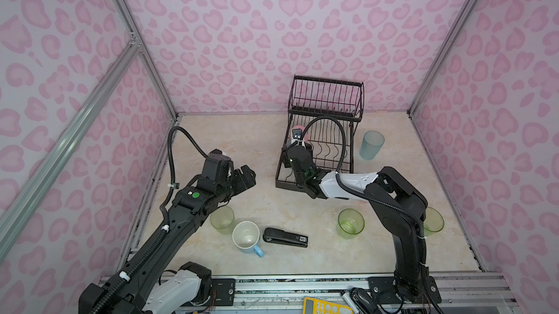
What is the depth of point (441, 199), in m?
0.946
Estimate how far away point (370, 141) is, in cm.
98.3
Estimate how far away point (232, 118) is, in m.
1.213
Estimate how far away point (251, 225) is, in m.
0.780
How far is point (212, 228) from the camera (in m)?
0.790
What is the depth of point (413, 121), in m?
1.257
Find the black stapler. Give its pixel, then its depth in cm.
(276, 236), 80.7 cm
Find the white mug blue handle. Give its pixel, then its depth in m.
(246, 235), 0.849 m
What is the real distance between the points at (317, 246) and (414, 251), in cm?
33.9
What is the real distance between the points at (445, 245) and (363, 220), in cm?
31.0
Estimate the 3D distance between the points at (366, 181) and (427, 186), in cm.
55.9
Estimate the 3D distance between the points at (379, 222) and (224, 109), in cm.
85.0
